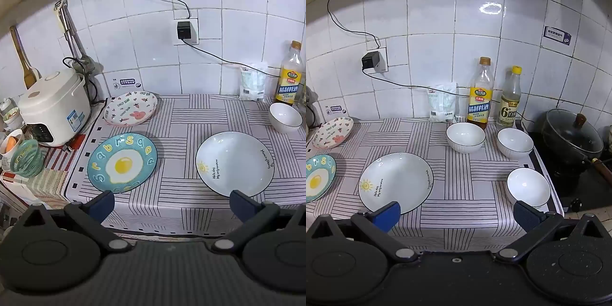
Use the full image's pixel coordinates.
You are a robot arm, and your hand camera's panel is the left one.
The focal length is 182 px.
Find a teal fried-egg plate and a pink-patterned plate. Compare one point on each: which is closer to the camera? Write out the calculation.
Teal fried-egg plate: pixel (122, 163), depth ≈ 49.2 cm
Pink-patterned plate: pixel (131, 108), depth ≈ 65.2 cm
Comparison: 49.2 < 65.2
Closer: teal fried-egg plate
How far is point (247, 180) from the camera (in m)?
0.412
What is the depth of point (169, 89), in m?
0.677
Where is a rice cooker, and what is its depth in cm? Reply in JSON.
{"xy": [55, 108], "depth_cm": 46.6}
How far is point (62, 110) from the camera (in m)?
0.490
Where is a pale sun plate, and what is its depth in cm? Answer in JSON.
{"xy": [235, 164], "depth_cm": 44.7}
